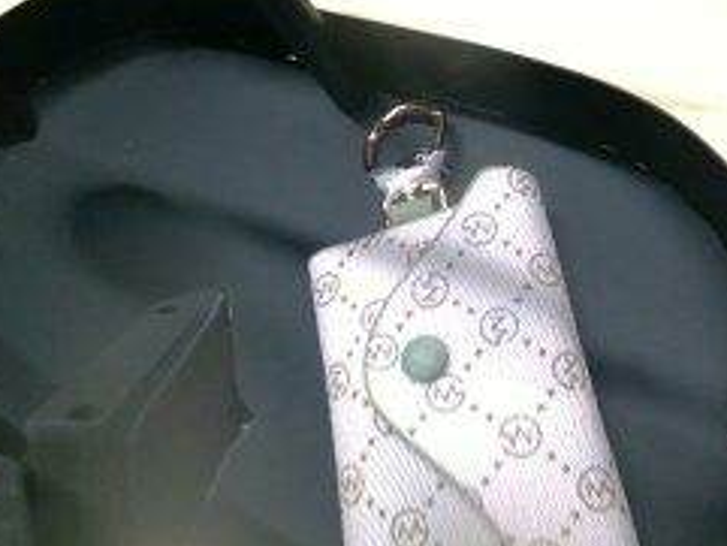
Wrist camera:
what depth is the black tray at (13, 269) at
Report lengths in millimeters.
About 241 millimetres.
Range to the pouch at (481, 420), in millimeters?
About 139 millimetres.
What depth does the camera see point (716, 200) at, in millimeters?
About 146 millimetres.
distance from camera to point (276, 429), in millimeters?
About 181 millimetres.
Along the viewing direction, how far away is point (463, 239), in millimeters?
About 154 millimetres.
